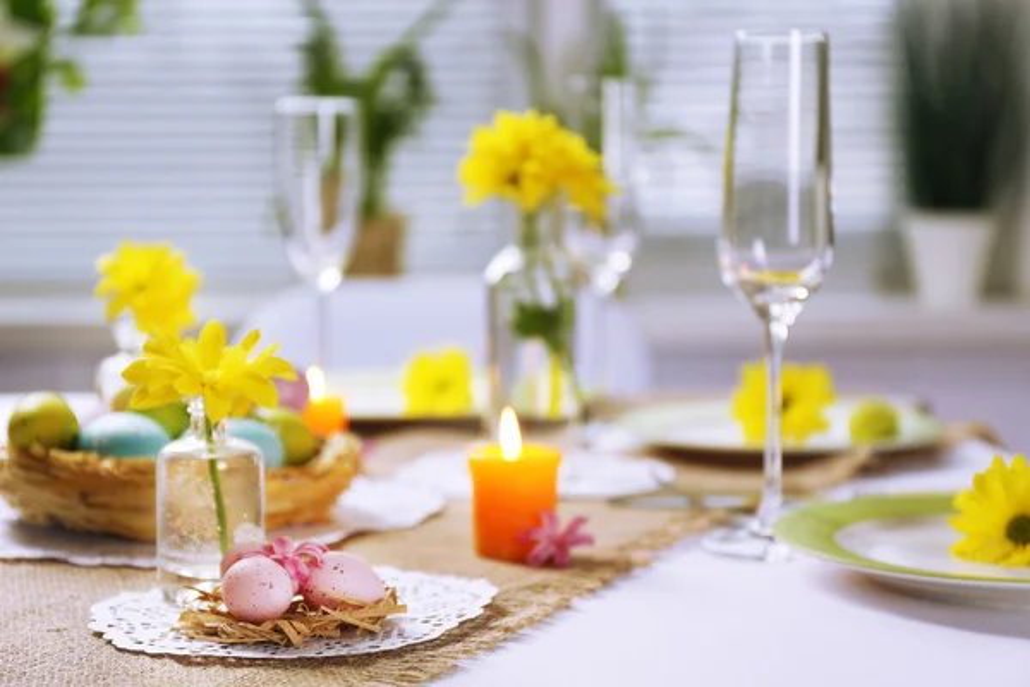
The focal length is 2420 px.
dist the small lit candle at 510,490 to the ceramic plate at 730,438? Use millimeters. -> 328 millimeters
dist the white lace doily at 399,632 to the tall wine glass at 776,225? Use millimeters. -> 267 millimeters
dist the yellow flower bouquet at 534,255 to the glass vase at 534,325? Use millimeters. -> 38 millimeters
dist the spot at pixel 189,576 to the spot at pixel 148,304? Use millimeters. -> 277 millimeters
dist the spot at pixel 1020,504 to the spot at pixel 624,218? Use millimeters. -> 409 millimeters
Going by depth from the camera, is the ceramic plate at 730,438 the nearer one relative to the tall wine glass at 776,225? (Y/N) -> N
